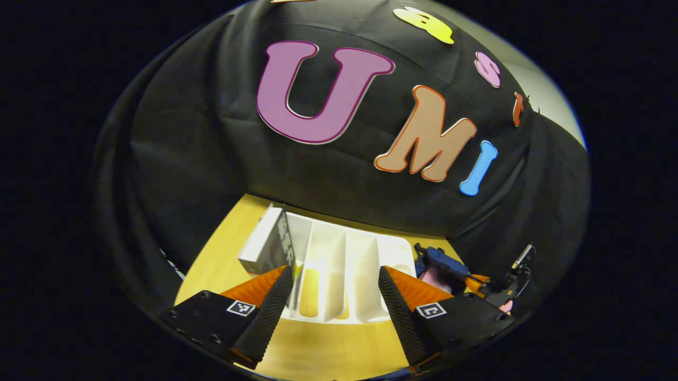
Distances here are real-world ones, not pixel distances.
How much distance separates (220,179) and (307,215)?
36.2 cm

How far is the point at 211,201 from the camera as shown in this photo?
509 millimetres

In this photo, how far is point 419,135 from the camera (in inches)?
16.00

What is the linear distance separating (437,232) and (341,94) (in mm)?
801

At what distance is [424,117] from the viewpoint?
367 millimetres

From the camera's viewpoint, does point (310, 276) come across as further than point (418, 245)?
No

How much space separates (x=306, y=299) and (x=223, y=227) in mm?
364

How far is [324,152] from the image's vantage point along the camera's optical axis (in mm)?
445

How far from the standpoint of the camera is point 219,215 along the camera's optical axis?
0.564 meters

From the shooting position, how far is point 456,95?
0.329m

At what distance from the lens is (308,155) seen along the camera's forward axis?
0.452 metres

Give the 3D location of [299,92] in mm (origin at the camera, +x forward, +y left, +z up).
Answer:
(320, 91, 265)

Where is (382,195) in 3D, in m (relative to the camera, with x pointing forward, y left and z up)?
(0.574, -0.154, -0.007)

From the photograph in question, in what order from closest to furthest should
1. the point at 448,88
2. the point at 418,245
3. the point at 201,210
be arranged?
the point at 448,88 < the point at 201,210 < the point at 418,245

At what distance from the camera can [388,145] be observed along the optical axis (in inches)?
16.91

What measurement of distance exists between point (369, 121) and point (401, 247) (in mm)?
376

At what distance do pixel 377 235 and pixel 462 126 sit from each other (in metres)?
0.477

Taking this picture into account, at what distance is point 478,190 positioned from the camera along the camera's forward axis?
0.610 meters

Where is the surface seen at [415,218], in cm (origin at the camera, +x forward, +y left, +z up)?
(66.5, -32.9, -12.0)

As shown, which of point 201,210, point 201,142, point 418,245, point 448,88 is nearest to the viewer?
point 448,88

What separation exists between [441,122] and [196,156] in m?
0.747

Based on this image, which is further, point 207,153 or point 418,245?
point 418,245
